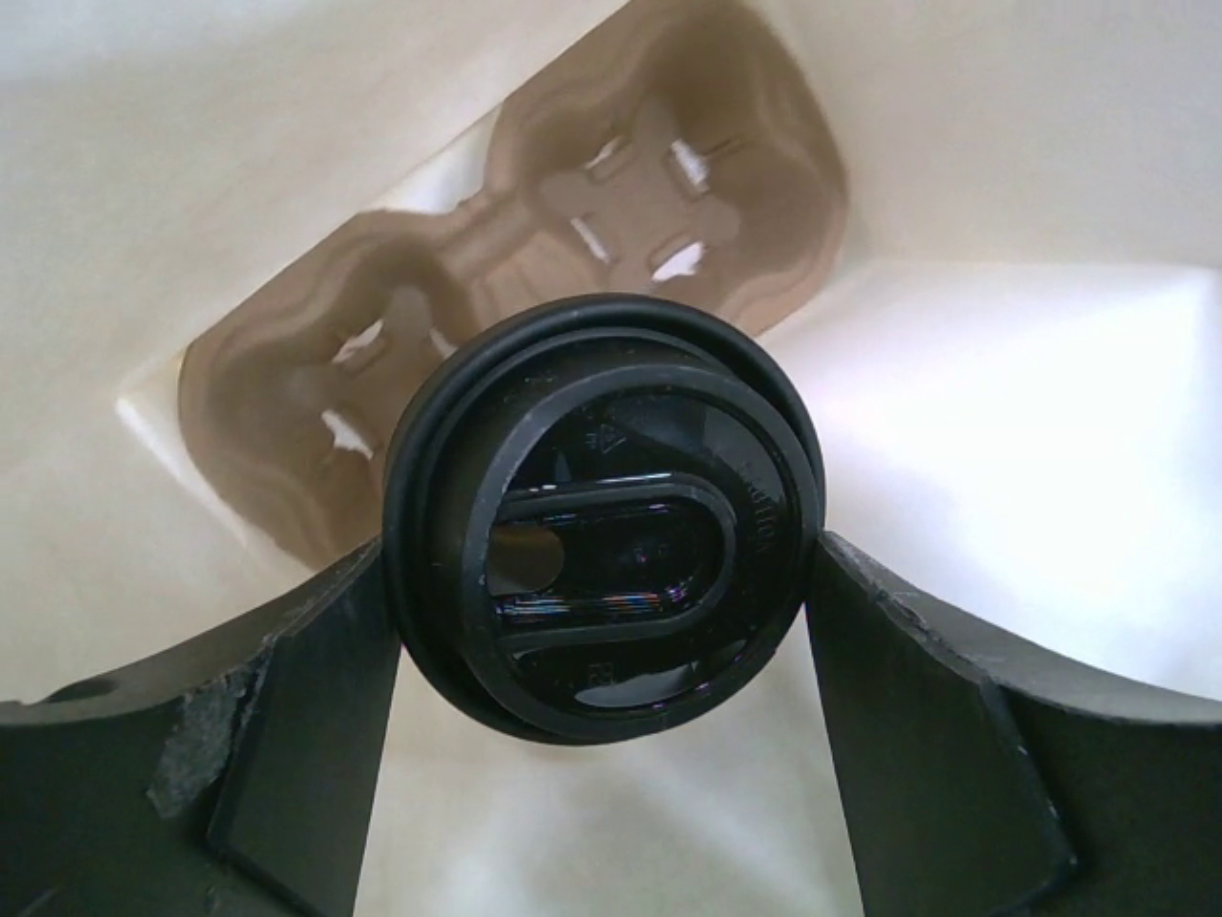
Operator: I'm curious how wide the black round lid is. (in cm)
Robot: 7.9 centimetres.
